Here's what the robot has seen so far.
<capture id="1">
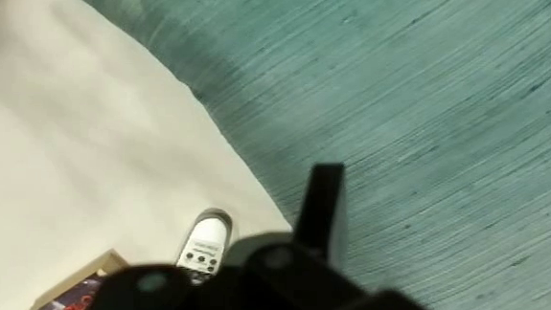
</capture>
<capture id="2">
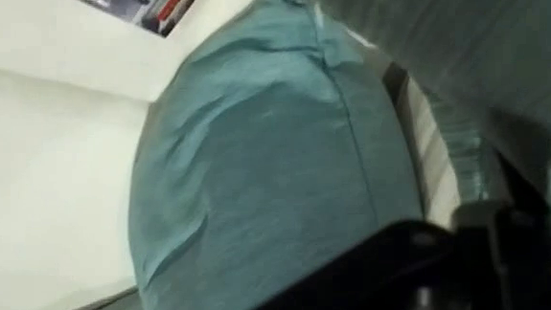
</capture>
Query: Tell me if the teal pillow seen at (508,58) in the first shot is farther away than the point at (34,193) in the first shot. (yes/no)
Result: No.
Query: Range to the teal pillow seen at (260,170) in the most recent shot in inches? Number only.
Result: 23.6
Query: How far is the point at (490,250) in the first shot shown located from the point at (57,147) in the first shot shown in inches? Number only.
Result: 19.4
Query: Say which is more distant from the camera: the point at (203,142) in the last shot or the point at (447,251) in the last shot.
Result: point at (203,142) in the last shot
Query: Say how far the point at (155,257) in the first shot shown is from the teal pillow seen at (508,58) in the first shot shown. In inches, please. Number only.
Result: 20.4
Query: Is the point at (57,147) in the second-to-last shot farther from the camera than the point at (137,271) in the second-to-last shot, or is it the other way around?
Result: point at (57,147) in the second-to-last shot
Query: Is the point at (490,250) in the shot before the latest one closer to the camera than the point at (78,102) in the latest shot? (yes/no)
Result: Yes.
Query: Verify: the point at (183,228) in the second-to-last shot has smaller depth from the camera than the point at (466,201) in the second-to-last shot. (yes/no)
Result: No.
